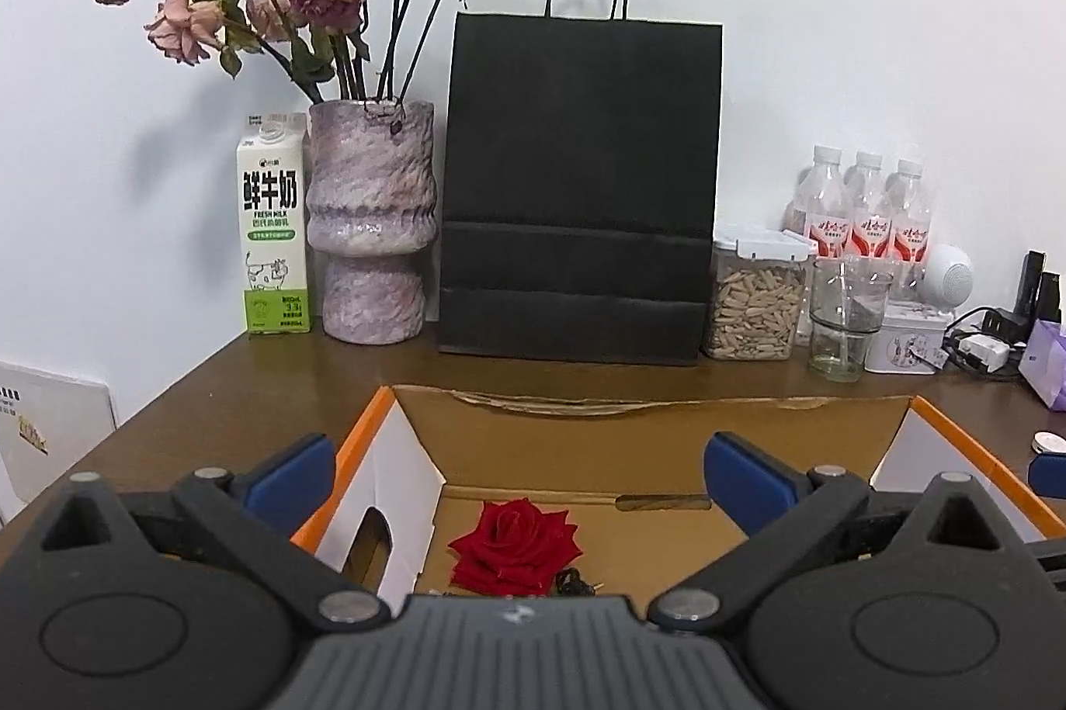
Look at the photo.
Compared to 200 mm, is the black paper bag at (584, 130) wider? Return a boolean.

true

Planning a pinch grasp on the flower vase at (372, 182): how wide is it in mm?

Around 126 mm, I'd say.

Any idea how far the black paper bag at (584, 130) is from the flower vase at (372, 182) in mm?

~200 mm

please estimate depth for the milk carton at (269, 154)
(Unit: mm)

Around 541 mm.

